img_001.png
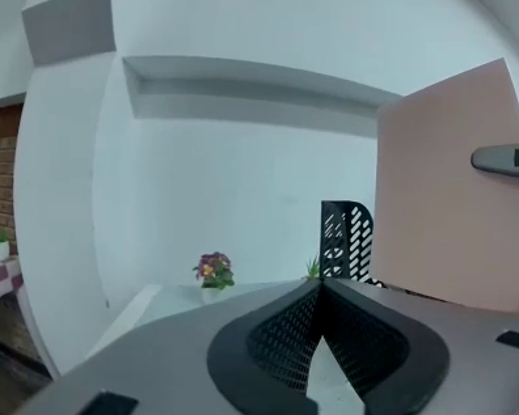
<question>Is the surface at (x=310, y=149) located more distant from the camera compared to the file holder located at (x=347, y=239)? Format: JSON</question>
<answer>{"value": true}</answer>
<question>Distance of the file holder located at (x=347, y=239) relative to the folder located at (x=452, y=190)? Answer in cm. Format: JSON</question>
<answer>{"value_cm": 30.2}</answer>
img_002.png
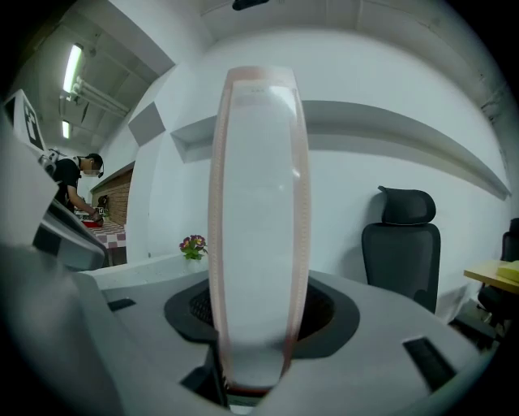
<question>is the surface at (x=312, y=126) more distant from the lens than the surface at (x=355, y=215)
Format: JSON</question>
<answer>{"value": true}</answer>
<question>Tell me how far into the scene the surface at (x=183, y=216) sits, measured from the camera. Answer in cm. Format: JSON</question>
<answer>{"value_cm": 70.2}</answer>
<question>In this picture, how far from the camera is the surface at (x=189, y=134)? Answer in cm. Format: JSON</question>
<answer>{"value_cm": 64.0}</answer>
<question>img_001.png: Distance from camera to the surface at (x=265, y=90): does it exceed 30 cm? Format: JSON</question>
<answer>{"value": true}</answer>
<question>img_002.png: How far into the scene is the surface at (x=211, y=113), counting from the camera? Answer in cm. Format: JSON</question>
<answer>{"value_cm": 51.7}</answer>
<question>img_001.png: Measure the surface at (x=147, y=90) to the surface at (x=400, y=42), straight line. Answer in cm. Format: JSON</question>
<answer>{"value_cm": 107.4}</answer>
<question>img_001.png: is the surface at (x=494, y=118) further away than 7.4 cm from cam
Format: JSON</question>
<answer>{"value": true}</answer>
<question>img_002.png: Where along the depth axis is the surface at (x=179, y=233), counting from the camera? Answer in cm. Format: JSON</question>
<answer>{"value_cm": 70.9}</answer>
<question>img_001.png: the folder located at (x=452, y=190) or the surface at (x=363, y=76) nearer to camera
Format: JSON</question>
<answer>{"value": "folder located at (x=452, y=190)"}</answer>
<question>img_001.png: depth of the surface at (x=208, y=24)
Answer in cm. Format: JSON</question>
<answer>{"value_cm": 50.3}</answer>
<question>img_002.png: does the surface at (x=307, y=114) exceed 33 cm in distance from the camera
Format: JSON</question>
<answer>{"value": true}</answer>
